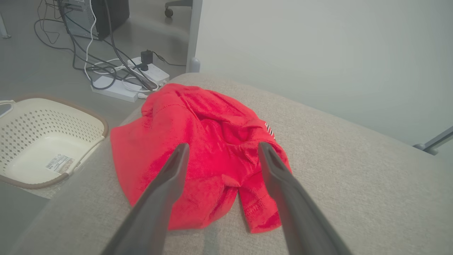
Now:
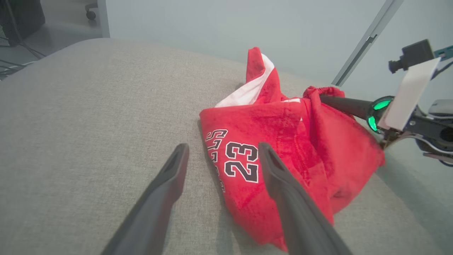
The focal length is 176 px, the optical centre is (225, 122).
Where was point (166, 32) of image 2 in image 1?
[251, 61]
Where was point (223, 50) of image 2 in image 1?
[308, 87]
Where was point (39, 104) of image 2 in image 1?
hidden
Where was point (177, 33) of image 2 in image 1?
[263, 63]
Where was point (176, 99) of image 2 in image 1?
hidden
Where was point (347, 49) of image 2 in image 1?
out of view
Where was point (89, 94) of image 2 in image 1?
hidden
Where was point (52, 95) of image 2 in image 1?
hidden
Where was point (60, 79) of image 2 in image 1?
hidden
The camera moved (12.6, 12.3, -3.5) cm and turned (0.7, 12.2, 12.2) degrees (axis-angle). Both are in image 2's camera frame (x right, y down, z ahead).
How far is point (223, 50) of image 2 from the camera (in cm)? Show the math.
Same point in image 1: (308, 87)
Lens distortion: small
With the camera's turn undone = (308, 87) rotated by (-0.7, -12.2, -12.2) degrees = (258, 80)
Shift in x = 258 - 223 = 35 px
Pixels from centre = 258 - 225 = 33 px
Depth = (focal length * move right - pixels from centre * move ahead) / shift = (176 * 12.6 - 33 * (-3.5)) / 35 = (2217.6 - (-115.5)) / 35 = 2333.1 / 35 = 66.7 cm
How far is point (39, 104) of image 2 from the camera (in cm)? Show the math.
Same point in image 1: hidden, so can't triangulate
Depth: about 18.6 cm
